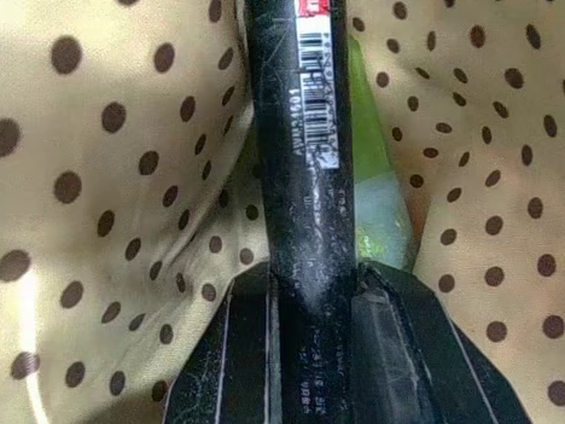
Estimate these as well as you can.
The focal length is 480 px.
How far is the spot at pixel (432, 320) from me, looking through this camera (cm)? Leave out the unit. 7.5
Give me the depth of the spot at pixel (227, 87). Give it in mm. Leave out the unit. 88
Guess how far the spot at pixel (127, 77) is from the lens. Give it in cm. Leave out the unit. 6.7
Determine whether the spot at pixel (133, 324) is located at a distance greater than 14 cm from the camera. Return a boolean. False
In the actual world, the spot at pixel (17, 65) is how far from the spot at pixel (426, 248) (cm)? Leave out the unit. 9.6
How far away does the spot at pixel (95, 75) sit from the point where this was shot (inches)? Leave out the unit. 2.5
